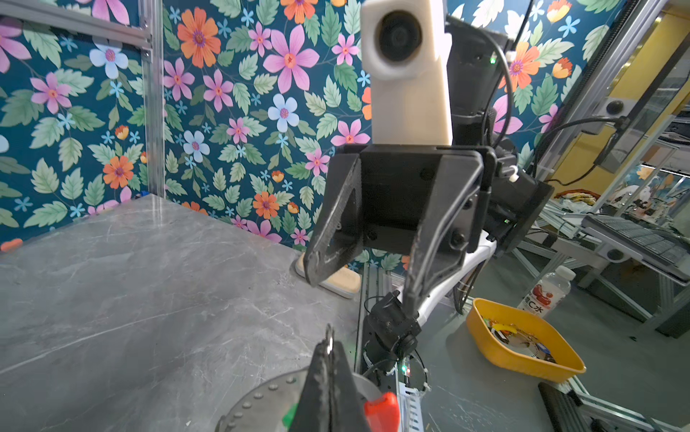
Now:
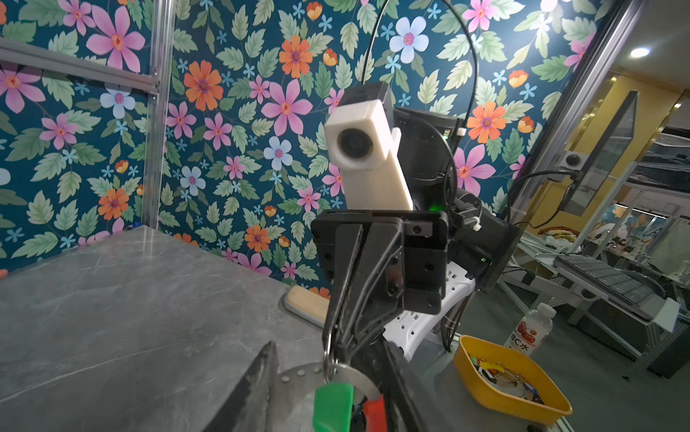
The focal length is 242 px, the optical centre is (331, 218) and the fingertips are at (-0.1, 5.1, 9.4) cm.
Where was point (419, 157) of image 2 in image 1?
[458, 86]
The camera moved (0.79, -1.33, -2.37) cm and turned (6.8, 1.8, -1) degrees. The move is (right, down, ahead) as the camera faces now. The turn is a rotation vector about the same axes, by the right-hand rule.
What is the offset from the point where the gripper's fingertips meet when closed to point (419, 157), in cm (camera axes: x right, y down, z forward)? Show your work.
Match in image 1: (458, 86)
Lens distortion: small, but non-square pixels can throw off triangulation
Depth by eye ≈ 22.4 cm
Right of the camera ≈ 8.2 cm
Down from the camera ≈ -5.3 cm
From the fingertips = (right, down, depth) − fingertips = (8.2, -5.3, 22.4) − (-0.1, 5.1, 9.4) = (8.3, -10.4, 13.0) cm
Is that point where the fingertips would close? no
